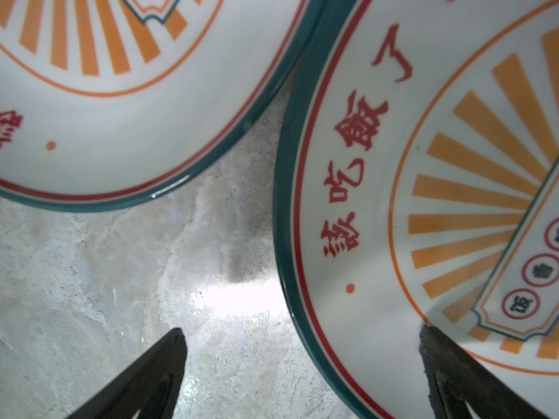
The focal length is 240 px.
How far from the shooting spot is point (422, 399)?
99 mm

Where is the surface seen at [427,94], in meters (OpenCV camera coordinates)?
(0.047, -0.034, 0.071)

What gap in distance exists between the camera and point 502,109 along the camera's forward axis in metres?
0.07

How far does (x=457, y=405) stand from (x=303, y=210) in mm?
79

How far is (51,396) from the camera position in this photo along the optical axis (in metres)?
0.17

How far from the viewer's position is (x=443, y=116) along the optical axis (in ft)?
0.24

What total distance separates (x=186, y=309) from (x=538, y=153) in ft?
0.52

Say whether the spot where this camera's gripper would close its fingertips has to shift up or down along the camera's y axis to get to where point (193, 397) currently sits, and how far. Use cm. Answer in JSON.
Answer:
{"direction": "down", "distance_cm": 5.3}

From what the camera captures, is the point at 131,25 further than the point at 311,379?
No

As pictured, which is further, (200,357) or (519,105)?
(200,357)

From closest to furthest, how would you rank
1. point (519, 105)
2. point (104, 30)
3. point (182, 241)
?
1. point (519, 105)
2. point (104, 30)
3. point (182, 241)

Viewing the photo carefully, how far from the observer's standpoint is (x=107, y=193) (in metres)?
0.09

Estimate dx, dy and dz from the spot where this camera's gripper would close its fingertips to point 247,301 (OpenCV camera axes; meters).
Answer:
(-0.023, -0.008, 0.021)

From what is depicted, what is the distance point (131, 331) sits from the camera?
13.9 centimetres

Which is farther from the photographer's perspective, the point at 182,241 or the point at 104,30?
the point at 182,241

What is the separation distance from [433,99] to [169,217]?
0.11 m

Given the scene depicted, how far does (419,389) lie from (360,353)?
32mm

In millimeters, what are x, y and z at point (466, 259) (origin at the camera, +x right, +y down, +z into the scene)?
(71, 18, 83)

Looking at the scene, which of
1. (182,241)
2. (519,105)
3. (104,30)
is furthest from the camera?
(182,241)

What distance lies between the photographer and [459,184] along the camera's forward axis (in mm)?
77

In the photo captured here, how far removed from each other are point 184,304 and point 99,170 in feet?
0.23

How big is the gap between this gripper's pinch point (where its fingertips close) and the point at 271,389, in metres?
0.05

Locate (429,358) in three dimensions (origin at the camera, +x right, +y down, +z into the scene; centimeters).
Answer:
(5.6, 5.2, 8.3)

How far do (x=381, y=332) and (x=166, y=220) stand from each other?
0.344 feet

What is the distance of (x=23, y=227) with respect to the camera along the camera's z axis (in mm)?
135

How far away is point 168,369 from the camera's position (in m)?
0.09

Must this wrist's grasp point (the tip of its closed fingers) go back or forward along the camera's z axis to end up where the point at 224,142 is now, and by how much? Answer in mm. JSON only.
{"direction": "back", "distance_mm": 23}
